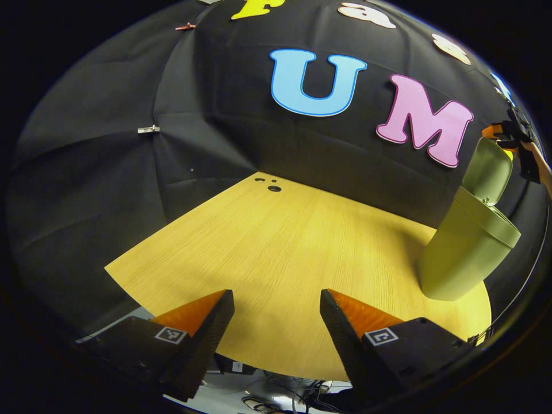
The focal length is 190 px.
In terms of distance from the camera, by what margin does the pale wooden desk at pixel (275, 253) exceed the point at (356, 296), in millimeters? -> 94
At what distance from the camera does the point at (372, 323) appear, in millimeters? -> 83
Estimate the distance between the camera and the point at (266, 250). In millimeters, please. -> 413
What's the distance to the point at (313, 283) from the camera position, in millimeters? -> 344
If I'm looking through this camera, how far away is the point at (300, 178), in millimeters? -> 763
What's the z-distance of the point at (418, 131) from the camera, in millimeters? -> 449
